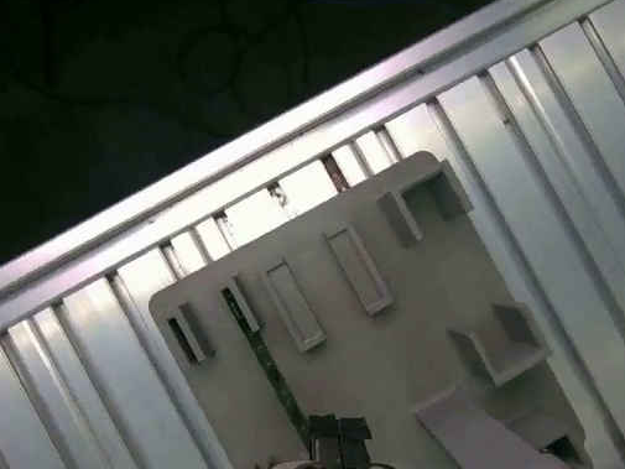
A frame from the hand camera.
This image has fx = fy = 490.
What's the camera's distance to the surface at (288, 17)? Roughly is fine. It's roughly 1.18 metres from the lens.
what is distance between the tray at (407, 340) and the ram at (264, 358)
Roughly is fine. I'd say 0.09 metres.
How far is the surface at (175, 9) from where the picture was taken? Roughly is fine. 1.17 metres.
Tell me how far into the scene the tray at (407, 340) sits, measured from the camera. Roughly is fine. Around 0.31 metres.
